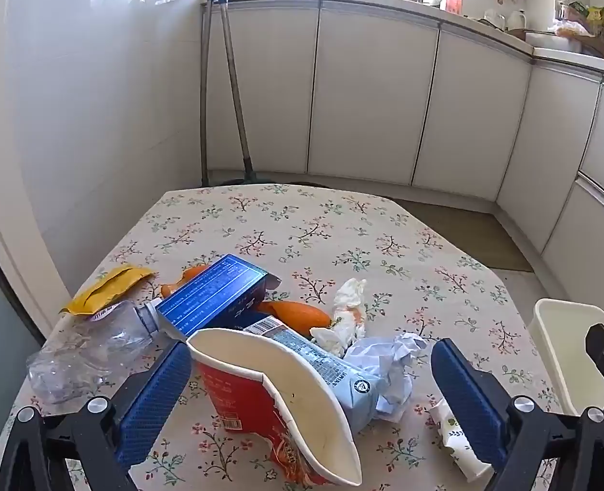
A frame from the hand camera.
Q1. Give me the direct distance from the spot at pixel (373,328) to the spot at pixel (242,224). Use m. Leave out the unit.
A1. 0.253

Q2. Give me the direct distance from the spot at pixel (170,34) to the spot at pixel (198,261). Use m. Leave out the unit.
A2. 0.712

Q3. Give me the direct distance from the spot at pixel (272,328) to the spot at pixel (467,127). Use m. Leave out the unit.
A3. 1.051

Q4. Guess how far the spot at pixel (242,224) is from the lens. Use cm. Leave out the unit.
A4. 45.1

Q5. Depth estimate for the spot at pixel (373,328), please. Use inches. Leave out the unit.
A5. 12.2

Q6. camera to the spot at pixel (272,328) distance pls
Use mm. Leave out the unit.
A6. 242

